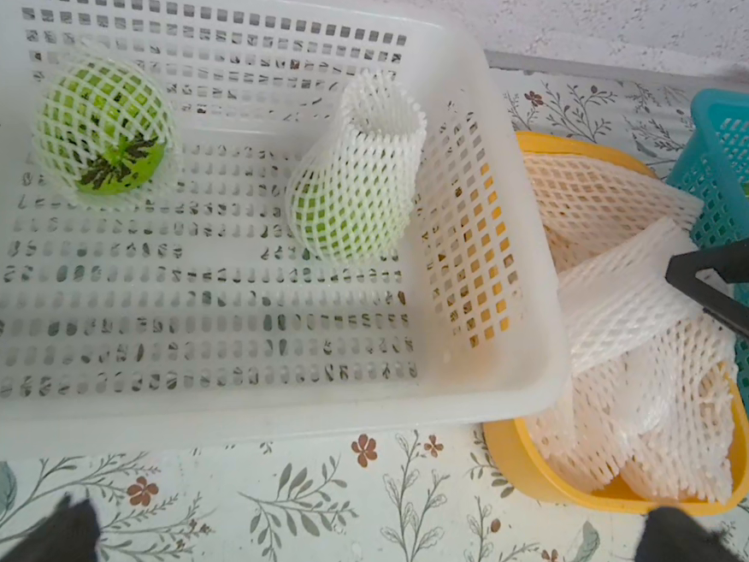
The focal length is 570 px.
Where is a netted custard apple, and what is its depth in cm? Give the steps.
Position in the image: (103, 139)
Edges: (60, 180), (147, 77)
Span in the image = √((147 - 60)² + (180 - 77)²) = 135 px
Real span ≈ 7.6 cm
Depth = focal length × real span / span in the image = 570 × 7.6 / 135 = 32.1 cm
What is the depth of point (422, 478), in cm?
34.9
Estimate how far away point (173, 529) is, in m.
0.304
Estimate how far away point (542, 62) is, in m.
0.588
